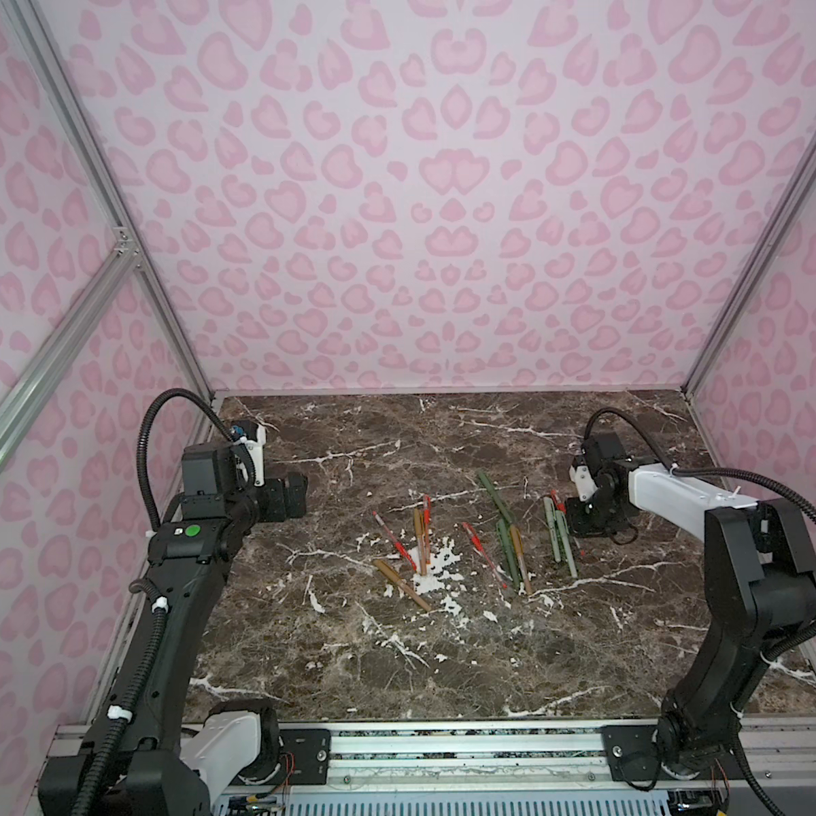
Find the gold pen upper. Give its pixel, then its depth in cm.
(419, 517), 100.4 cm
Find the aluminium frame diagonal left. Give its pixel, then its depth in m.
(73, 323), 0.787 m
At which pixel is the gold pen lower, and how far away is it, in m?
(389, 572), 0.932 m
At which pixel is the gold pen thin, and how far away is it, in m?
(515, 530), 0.986 m
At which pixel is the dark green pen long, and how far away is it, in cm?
(480, 472), 107.0 cm
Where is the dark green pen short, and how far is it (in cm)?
(504, 534), 97.4 cm
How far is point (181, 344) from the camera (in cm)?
112.0
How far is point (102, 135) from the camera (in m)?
0.834
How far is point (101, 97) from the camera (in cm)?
79.0
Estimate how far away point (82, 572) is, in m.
0.842
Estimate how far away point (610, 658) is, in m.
0.839
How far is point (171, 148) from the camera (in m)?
0.851
